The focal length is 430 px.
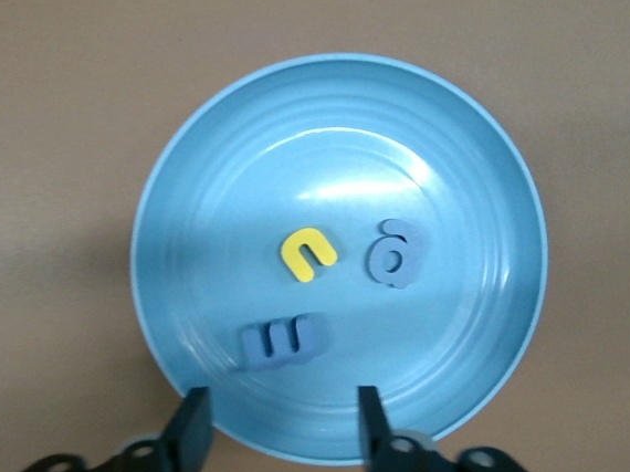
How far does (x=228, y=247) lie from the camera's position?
217 mm

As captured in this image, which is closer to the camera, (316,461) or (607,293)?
(316,461)

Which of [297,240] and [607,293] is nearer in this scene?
[297,240]

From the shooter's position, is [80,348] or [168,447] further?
[80,348]

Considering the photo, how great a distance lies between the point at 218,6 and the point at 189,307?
0.151 m

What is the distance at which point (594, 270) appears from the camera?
0.231 meters

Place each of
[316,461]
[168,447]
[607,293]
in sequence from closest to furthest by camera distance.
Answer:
[168,447], [316,461], [607,293]

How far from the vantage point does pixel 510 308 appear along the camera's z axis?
0.695 feet

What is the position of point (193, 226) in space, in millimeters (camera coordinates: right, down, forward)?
(-60, -5, 212)

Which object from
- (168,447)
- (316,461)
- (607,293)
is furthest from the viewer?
(607,293)

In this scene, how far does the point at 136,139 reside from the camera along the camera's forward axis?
0.711 feet

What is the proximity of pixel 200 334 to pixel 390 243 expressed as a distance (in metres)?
0.107

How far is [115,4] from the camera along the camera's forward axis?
21.1 cm

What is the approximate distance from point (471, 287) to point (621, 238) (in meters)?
0.089

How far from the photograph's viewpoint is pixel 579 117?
0.224 m

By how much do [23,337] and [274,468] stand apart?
0.500 ft

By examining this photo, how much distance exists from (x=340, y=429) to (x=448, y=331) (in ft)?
0.250

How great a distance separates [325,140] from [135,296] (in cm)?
11.8

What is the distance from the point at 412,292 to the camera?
22.2 centimetres

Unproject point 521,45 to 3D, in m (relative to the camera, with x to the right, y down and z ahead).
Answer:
(0.105, -0.097, 0.221)

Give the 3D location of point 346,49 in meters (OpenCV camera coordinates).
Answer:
(0.016, -0.094, 0.218)

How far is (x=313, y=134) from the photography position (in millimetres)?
214

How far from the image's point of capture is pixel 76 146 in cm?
21.6
